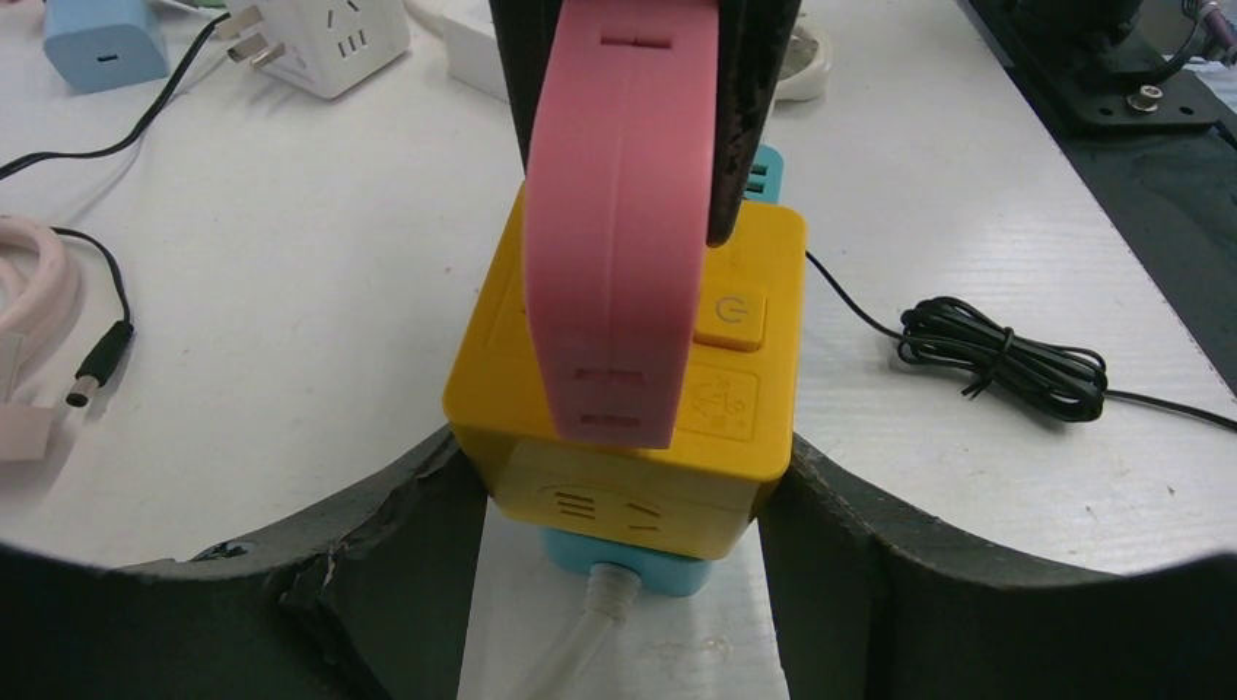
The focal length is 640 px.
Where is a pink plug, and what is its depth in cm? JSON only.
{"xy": [620, 219], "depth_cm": 6.1}
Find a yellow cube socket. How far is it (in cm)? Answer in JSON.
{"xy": [728, 401], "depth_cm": 10.2}
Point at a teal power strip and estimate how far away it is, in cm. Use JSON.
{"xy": [627, 569], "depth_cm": 16.3}
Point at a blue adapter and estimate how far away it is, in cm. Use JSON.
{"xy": [102, 38], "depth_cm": 28.3}
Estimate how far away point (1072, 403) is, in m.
0.198
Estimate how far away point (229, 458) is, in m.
0.196
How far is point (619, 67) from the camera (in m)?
0.065
